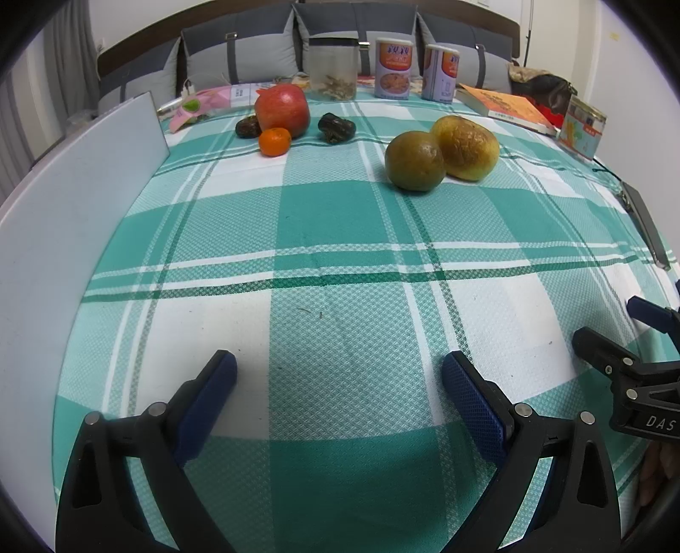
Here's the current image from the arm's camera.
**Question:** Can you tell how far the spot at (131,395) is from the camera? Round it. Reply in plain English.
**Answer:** I'd say 4 inches.

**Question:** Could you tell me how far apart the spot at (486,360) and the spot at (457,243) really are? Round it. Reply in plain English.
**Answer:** About 3 inches.

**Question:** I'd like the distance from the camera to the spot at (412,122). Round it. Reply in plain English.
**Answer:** Close to 12 inches.

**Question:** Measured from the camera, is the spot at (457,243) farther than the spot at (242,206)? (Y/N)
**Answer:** N.

